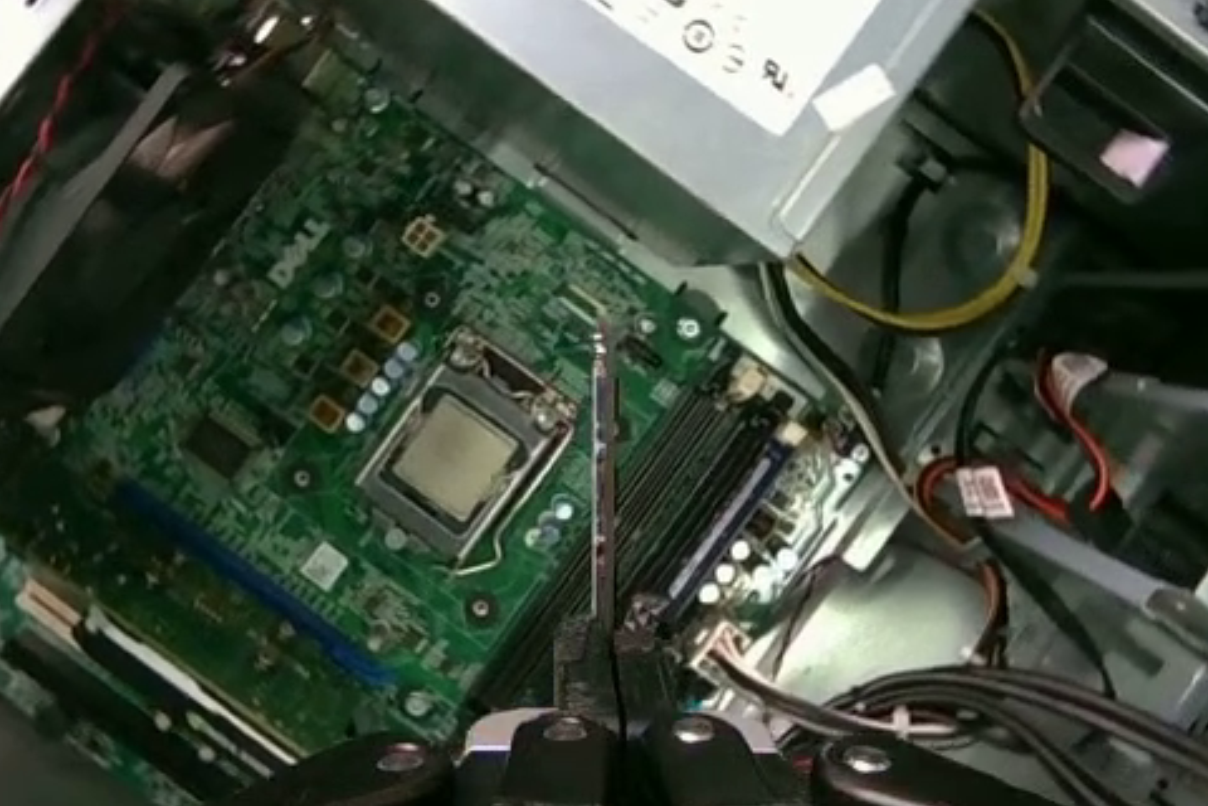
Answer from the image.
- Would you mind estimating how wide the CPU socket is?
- 4.9 cm.
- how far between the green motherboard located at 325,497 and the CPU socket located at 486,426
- 6.1 cm.
